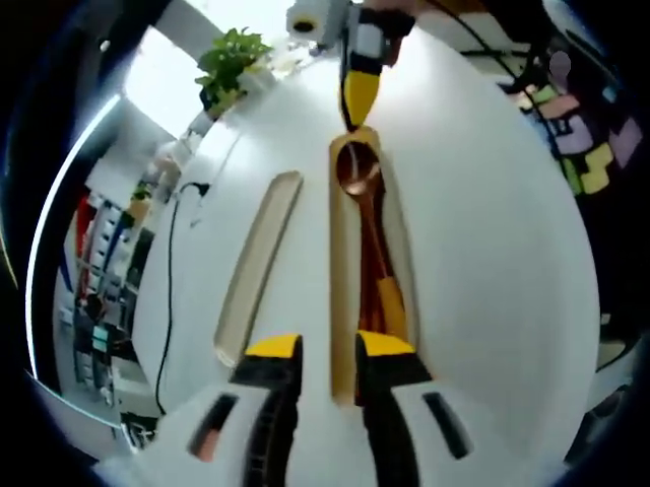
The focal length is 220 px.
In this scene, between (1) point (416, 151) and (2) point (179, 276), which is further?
(2) point (179, 276)

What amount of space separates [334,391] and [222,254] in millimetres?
241

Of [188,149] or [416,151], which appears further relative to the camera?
[188,149]

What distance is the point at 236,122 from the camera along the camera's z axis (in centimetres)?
65.7

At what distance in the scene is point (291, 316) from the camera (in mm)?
176

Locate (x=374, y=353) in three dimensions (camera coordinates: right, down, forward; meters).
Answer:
(0.020, 0.052, 0.086)

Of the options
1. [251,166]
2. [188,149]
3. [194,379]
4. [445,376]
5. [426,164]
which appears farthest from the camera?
[188,149]

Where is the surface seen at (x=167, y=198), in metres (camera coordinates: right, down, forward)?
(-2.050, -0.526, 2.043)

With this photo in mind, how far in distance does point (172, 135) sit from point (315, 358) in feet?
13.91

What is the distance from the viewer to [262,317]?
19.4cm

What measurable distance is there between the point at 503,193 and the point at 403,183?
0.09m

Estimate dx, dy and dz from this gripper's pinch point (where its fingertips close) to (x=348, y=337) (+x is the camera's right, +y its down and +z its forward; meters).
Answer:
(0.016, 0.020, 0.018)

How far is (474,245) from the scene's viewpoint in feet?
0.40

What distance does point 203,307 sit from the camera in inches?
10.23

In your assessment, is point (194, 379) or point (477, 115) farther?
point (194, 379)

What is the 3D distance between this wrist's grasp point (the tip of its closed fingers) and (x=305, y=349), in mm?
52

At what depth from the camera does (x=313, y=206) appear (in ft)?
0.72

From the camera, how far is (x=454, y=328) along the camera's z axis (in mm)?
108

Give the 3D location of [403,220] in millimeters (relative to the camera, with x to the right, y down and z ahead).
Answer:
(57, -15, 158)

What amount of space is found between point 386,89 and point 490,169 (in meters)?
0.21

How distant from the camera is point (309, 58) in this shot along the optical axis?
60.7 cm

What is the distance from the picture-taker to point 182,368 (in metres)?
0.24

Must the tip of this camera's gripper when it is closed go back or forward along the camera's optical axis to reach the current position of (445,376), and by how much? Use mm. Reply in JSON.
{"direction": "back", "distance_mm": 27}

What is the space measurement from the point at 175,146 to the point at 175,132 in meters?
1.44

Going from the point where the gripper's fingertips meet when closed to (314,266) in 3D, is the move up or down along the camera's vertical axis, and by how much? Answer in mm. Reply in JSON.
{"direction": "up", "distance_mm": 28}

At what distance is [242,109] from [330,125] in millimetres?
722

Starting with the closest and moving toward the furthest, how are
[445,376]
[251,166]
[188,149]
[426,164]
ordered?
1. [445,376]
2. [426,164]
3. [251,166]
4. [188,149]
